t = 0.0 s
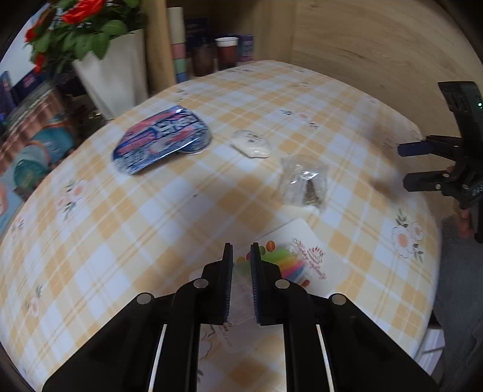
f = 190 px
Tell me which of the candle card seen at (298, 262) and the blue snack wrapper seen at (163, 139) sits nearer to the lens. the candle card
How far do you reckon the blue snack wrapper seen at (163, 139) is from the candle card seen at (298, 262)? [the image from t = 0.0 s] 0.188 metres
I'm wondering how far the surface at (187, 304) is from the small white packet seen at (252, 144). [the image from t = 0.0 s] 0.174 metres
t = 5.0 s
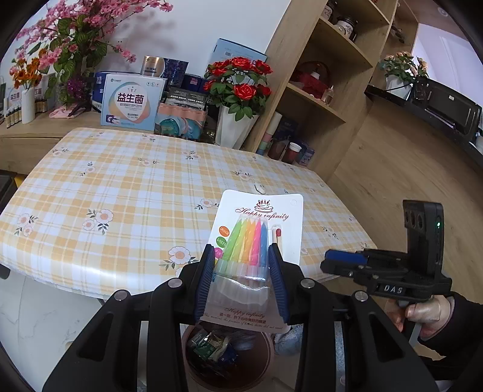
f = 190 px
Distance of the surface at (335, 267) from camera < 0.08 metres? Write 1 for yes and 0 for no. 0
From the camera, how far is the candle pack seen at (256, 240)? 0.132 metres
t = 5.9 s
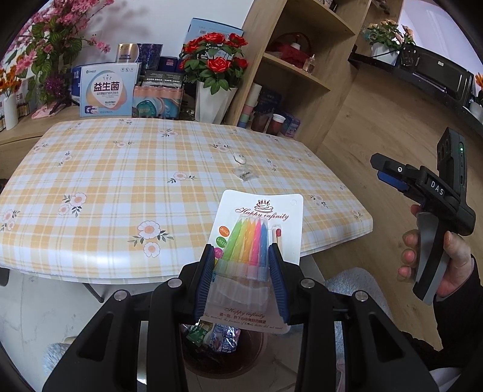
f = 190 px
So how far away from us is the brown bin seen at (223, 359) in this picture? 0.438 metres
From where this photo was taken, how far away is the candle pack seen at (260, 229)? 0.150 metres
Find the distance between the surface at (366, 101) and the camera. 0.673 metres
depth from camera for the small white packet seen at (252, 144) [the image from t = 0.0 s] 0.196 metres
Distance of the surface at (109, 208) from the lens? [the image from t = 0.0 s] 0.166 metres
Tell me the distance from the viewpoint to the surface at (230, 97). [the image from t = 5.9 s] 0.695 metres
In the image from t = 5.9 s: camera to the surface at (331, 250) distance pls 0.905 metres
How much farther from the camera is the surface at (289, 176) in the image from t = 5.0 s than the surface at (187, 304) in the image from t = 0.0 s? 0.712 metres
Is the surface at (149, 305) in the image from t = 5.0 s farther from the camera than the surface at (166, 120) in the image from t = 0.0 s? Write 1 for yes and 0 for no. 0
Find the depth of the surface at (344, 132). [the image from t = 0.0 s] 0.248 metres
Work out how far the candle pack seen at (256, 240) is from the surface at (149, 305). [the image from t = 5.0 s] 0.087 metres
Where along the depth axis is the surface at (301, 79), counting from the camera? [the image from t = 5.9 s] 0.897 metres
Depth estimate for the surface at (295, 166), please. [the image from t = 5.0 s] 1.000 metres
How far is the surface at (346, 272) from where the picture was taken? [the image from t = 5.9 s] 0.381 metres
